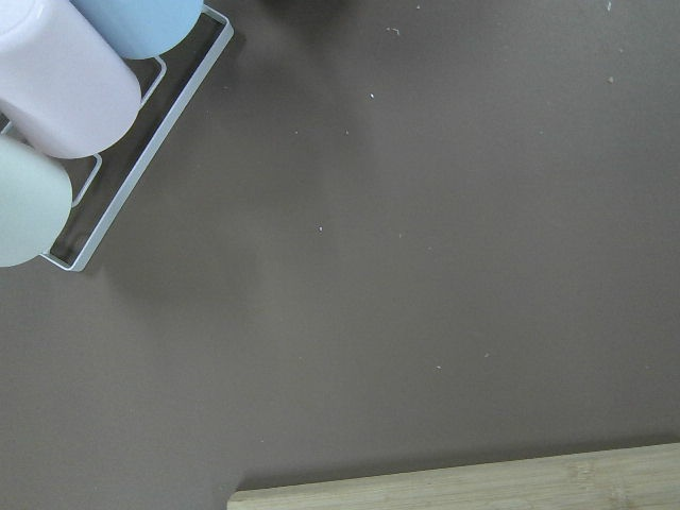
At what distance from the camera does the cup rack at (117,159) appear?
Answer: 38.7cm
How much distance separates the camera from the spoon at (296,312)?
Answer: Not found
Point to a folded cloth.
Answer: Not visible
